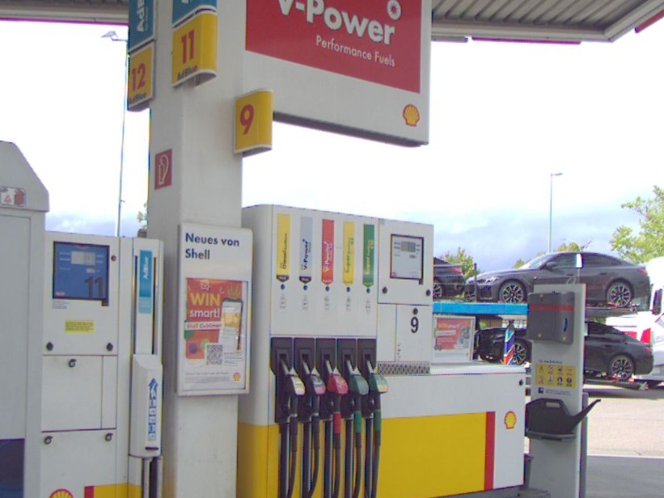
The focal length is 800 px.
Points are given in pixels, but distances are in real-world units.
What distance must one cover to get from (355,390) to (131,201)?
1714mm

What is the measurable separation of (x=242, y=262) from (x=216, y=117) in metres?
0.77

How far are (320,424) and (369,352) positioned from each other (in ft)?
1.82

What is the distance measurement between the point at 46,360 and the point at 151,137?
4.47 feet

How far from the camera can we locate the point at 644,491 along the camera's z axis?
8028mm

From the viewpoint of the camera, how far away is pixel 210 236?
4.21 meters

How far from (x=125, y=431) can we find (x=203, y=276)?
0.90 metres

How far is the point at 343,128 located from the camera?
17.1ft

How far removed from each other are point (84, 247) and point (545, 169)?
57504 mm

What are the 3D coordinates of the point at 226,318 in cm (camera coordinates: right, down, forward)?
(-58, 36, 428)

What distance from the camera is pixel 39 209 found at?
346 cm

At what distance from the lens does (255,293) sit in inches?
173

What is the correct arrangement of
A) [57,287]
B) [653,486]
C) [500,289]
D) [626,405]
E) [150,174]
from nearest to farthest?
[57,287]
[150,174]
[653,486]
[626,405]
[500,289]

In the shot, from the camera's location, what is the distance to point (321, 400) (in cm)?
463

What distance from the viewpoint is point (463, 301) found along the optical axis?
2103cm

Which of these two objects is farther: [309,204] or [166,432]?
[309,204]

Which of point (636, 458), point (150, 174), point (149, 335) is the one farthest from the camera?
point (636, 458)

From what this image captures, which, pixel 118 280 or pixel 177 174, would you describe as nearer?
pixel 118 280

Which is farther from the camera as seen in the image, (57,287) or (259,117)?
(259,117)

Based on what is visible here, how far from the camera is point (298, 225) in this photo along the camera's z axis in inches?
182

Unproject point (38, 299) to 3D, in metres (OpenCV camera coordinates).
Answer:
(-1.39, 0.22, 3.62)

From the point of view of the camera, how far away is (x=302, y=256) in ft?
15.1

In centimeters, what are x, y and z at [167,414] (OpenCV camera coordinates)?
(-87, 83, 405)
